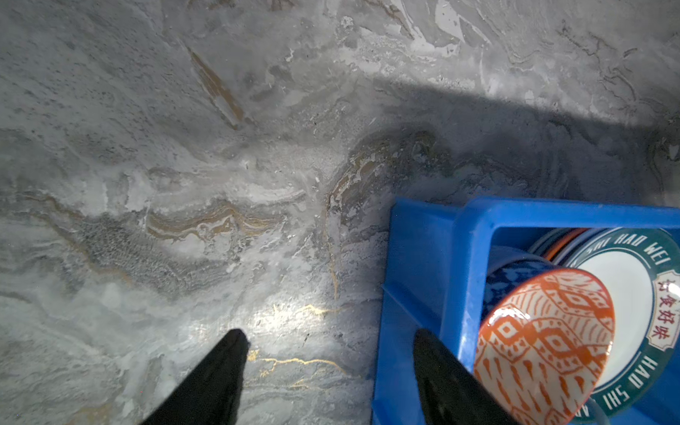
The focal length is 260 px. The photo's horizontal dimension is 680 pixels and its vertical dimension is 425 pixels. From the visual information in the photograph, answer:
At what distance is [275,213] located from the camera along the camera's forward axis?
0.605ft

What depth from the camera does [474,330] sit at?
0.127 meters

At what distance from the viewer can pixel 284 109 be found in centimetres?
17.4

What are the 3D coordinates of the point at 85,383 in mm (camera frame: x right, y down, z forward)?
(-163, 102, 164)

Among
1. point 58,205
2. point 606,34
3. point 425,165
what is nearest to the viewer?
point 58,205

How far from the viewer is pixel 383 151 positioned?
0.204m

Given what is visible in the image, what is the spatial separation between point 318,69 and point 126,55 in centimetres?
11.6

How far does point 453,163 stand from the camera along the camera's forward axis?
227 millimetres

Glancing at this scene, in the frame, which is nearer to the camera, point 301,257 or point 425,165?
point 301,257

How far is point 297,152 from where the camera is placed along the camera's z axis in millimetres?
182

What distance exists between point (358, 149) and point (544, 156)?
19.8 centimetres

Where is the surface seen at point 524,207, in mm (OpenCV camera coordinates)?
(90, -3, 128)

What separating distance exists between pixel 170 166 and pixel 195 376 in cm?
12.8

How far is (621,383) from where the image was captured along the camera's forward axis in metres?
0.270

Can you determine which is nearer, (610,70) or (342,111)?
(342,111)

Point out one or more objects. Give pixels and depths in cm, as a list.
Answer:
- orange plate [564, 242]: 22.0 cm

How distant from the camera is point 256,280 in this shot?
188 millimetres

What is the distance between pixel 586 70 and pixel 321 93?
10.91 inches
